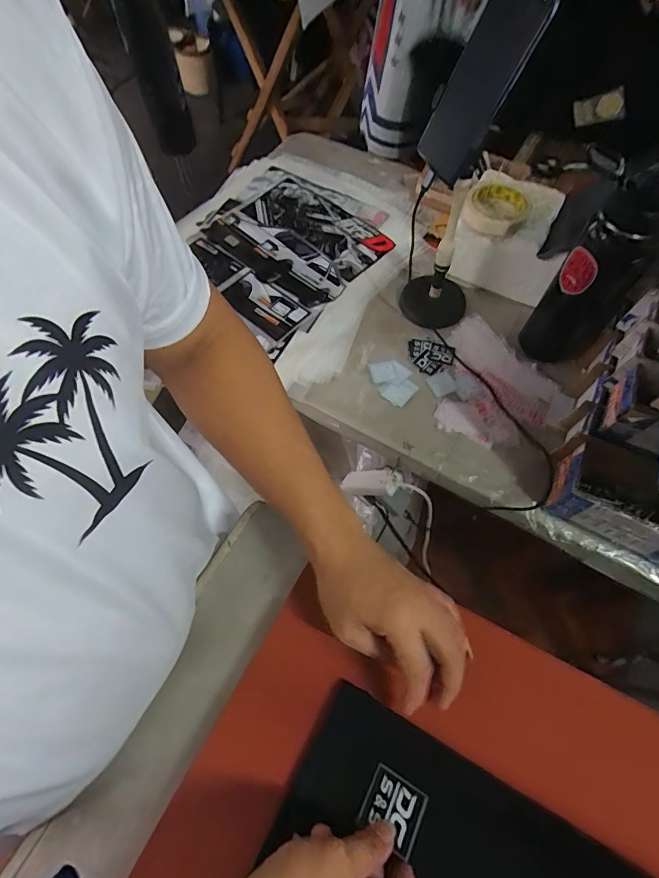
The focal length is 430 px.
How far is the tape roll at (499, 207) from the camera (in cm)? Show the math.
Edge pixels: (463, 210), (527, 210)
Physical size ~ 9.8 cm
Apparent size = 527 - 463 = 64 px
Distance from the camera = focal length * physical size / apparent size = 430 * 9.8 / 64 = 65.8 cm
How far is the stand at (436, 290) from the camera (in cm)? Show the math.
Edge pixels: (459, 179), (451, 326)
Physical size ~ 21.4 cm
Apparent size = sqrt((459 - 451)**2 + (326 - 179)**2) = 147 px
Distance from the camera = focal length * physical size / apparent size = 430 * 21.4 / 147 = 62.6 cm
